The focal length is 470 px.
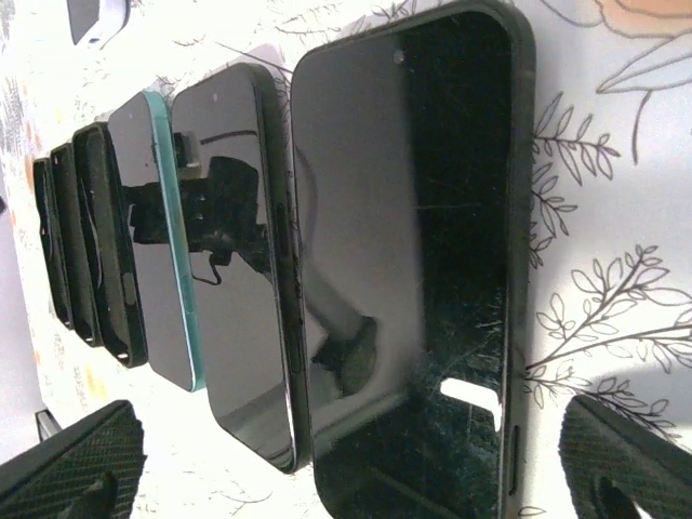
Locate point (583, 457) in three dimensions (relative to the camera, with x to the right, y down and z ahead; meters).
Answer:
(0.045, 0.038, 0.088)

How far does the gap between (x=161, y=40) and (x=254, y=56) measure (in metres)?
0.082

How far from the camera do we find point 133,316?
27.8 centimetres

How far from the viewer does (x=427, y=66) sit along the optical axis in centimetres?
9.9

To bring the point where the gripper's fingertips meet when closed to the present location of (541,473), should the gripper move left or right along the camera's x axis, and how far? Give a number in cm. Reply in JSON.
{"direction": "right", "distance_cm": 4.2}

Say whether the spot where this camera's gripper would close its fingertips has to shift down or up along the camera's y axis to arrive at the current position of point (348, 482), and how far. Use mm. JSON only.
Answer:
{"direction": "down", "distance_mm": 35}

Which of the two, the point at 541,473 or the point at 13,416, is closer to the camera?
the point at 541,473

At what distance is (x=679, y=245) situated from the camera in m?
0.078

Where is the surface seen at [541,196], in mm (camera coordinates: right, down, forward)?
(40, -13, 95)

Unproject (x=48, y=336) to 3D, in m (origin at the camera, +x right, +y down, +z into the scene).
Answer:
(-0.374, 0.097, 0.577)

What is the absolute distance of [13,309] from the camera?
719 millimetres

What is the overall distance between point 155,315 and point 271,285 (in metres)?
0.121

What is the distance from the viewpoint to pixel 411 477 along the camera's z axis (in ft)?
0.406

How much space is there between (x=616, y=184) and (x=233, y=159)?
121 mm

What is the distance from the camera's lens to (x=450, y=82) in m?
0.096

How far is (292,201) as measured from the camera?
15.5 cm

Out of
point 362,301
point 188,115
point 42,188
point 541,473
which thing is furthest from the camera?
point 42,188

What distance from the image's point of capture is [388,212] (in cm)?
11.4

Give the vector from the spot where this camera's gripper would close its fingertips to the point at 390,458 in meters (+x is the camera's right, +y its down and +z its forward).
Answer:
(0.010, 0.021, 0.034)

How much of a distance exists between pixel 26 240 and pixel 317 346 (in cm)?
61.1

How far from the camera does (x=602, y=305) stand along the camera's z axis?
0.089 meters

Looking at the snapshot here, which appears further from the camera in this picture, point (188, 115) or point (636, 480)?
point (188, 115)

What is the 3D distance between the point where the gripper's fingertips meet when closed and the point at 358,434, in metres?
0.046

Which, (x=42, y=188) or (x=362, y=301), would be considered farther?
(x=42, y=188)

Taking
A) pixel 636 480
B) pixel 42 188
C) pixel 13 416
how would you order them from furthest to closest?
pixel 13 416 → pixel 42 188 → pixel 636 480

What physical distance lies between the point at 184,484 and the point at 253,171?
0.722ft

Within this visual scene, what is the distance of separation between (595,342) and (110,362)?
373mm
